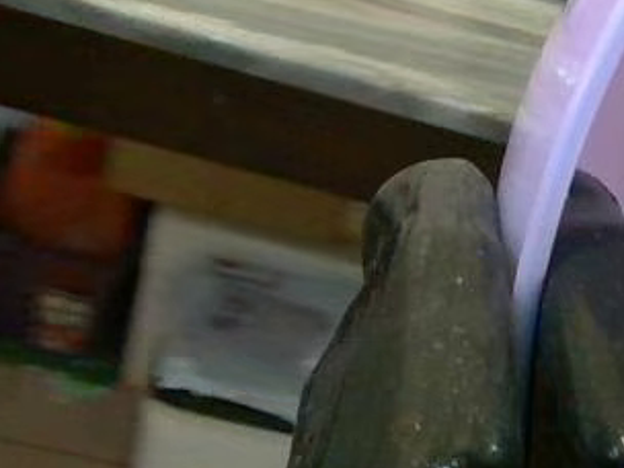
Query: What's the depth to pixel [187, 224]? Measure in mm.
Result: 1043 mm
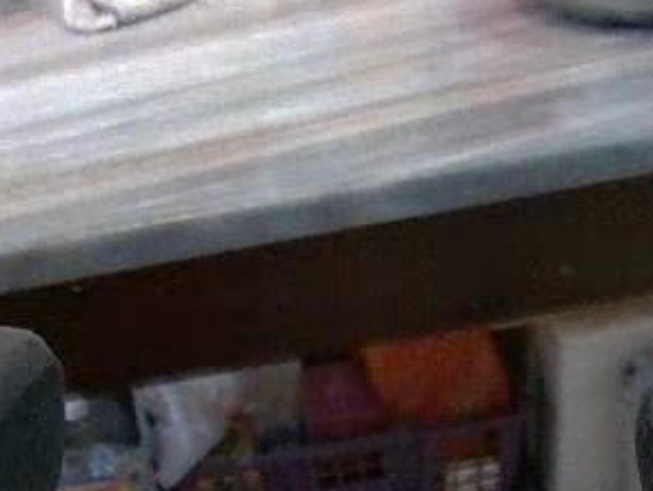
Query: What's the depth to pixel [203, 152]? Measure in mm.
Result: 354 mm
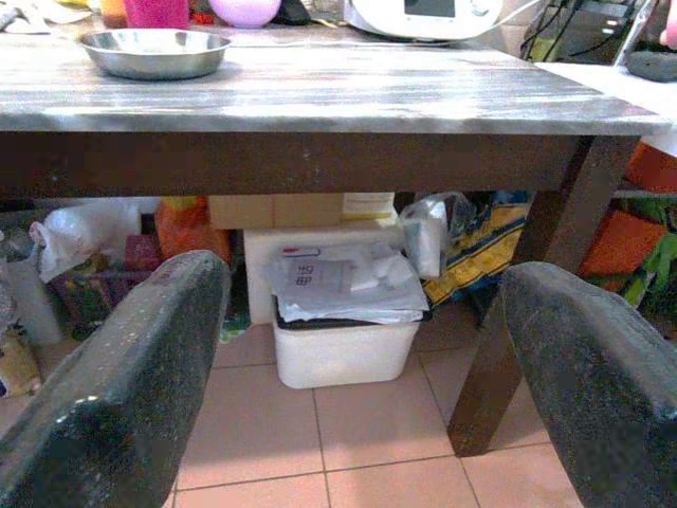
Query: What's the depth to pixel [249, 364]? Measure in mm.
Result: 1006 mm
